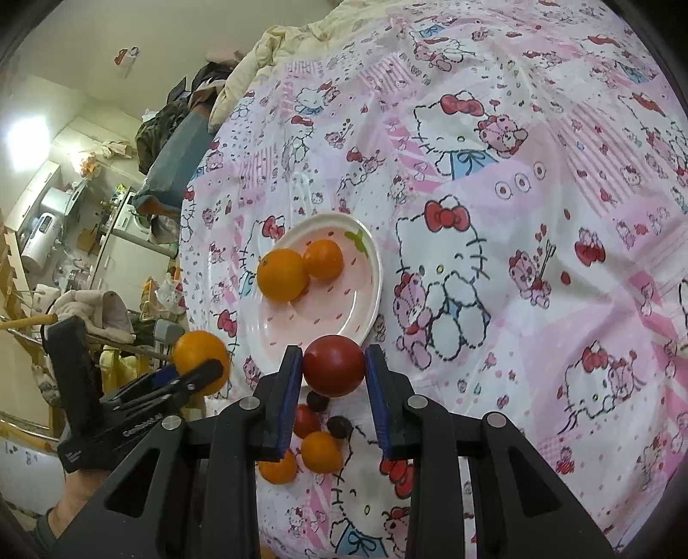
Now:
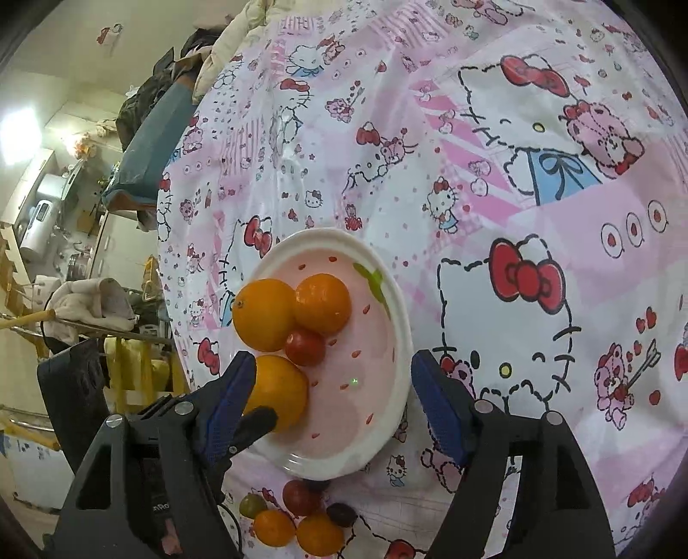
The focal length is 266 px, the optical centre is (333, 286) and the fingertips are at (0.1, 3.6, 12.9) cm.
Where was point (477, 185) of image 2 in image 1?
[418, 176]
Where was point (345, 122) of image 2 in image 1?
[339, 148]
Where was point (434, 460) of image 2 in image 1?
[405, 342]
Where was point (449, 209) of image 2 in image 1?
[401, 191]
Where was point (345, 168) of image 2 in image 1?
[338, 177]
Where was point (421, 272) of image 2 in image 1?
[387, 231]
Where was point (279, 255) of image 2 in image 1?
[292, 235]
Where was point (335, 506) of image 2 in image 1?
[333, 419]
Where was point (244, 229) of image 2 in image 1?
[262, 226]
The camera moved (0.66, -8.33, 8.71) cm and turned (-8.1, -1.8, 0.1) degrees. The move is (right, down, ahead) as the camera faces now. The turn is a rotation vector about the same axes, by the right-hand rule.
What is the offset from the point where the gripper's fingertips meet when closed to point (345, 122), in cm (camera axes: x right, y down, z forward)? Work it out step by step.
Match in image 1: (339, 148)
Lens distortion: too large to triangulate
Depth by eye ≈ 23.8 cm
Right of the camera ≈ 1.3 cm
Down from the camera ≈ -17.0 cm
From the fingertips = (right, down, depth) − fingertips = (1.3, -17.0, 23.8) − (0.1, 3.6, 12.9) = (1.2, -20.6, 10.9) cm
If I closed now, would that point be between the fingertips? no
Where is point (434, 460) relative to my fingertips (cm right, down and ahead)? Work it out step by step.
Match in image 1: (405, 342)
Lens distortion: too large to triangulate
Depth by eye ≈ 12.0 cm
Right of the camera ≈ 5.8 cm
Down from the camera ≈ 10.0 cm
From the fingertips = (right, down, depth) − fingertips = (5.8, 10.0, 12.0) − (0.1, 3.6, 12.9) = (5.7, 6.4, -0.9) cm
If I closed now, would that point be between the fingertips? no
